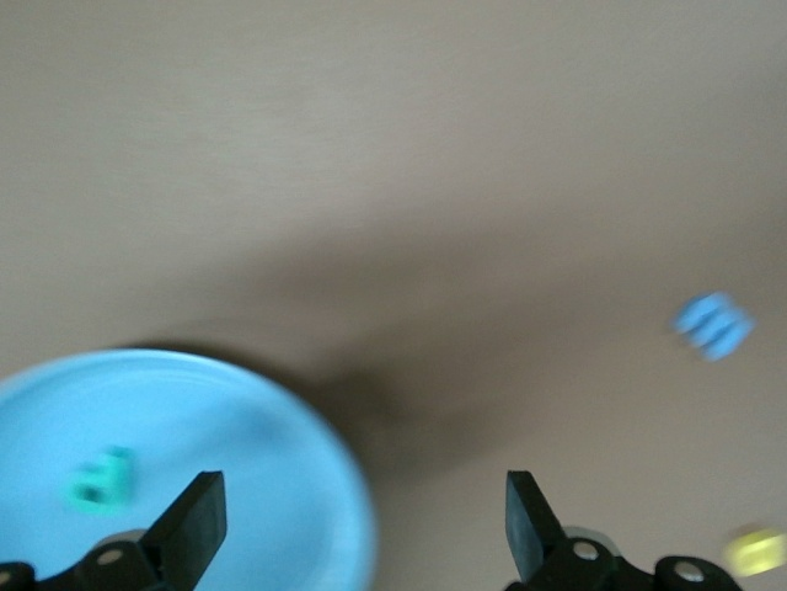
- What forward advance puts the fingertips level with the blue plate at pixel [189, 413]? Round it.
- 6 centimetres
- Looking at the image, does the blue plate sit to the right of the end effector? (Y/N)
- N
